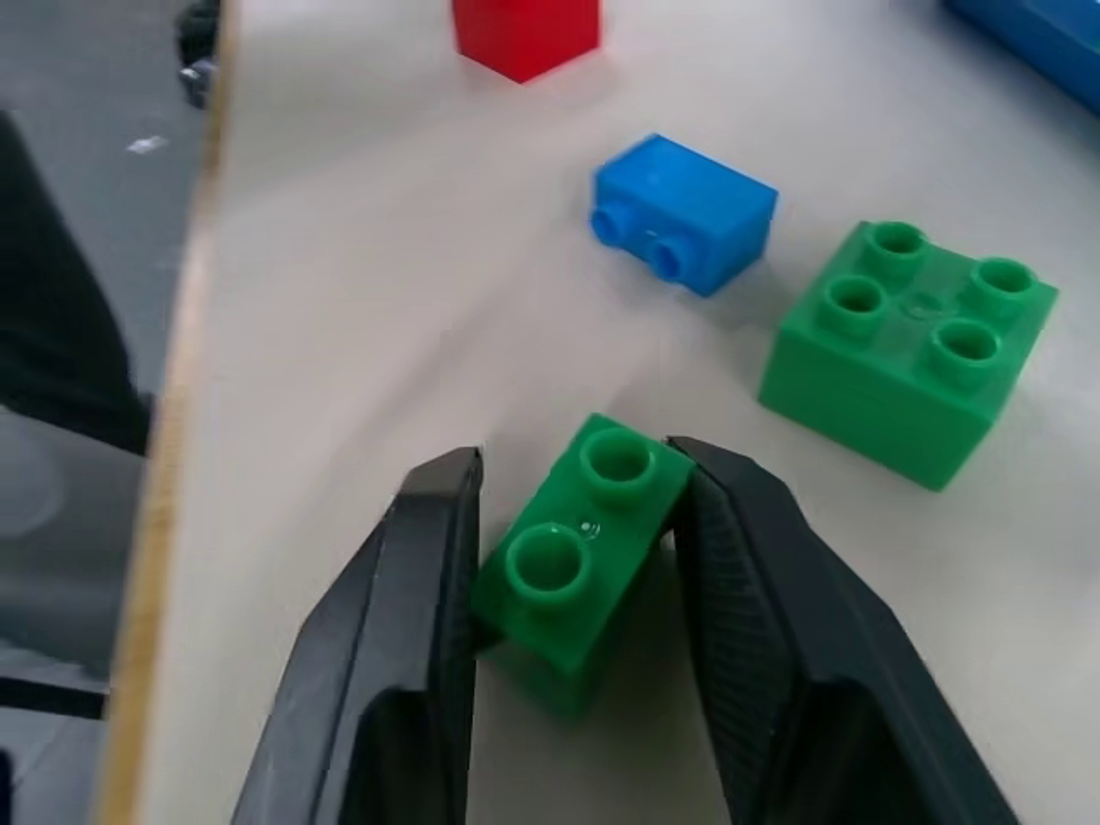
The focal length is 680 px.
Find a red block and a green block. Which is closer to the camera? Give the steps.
Red block: pixel (521, 38), depth ≈ 18.9 cm
Green block: pixel (899, 356), depth ≈ 9.9 cm
Compare the depths: 9.9 < 18.9
Closer to the camera: green block
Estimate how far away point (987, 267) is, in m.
0.10
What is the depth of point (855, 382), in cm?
10.2
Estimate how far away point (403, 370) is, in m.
0.13
